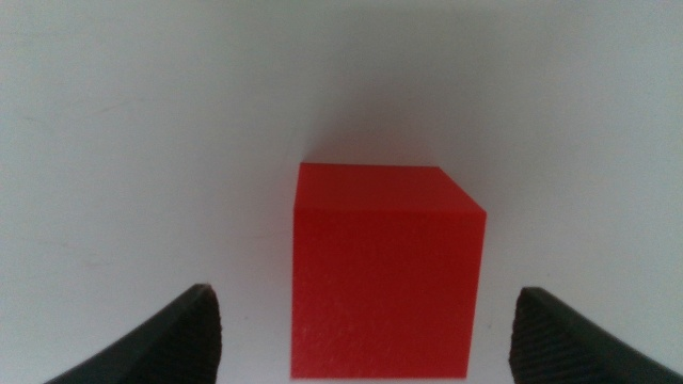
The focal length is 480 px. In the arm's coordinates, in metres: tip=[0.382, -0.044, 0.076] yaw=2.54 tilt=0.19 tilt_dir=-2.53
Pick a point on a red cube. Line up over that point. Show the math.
Red cube: pixel (385, 271)
Going straight down, the gripper lands at: (363, 321)
Offset right in the image ~ 0.005 m
Offset up in the image ~ 0.013 m
Image right, in the arm's axes = (cos(yaw), sin(yaw)) = (cos(2.54), sin(2.54)) = (-0.824, 0.566)
Image up, in the arm's axes = (-sin(yaw), cos(yaw)) = (-0.566, -0.824)
Move = offset right * image right + offset up * image up = 0.005 * (-0.824, 0.566) + 0.013 * (-0.566, -0.824) = (-0.011, -0.008) m
New position = tip + move = (0.382, -0.044) + (-0.011, -0.008) = (0.371, -0.052) m
Distance to move = sqrt((-0.011)**2 + (-0.008)**2) = 0.014 m
Lined up already (within 0.02 m)? 0.014 < 0.02, so yes
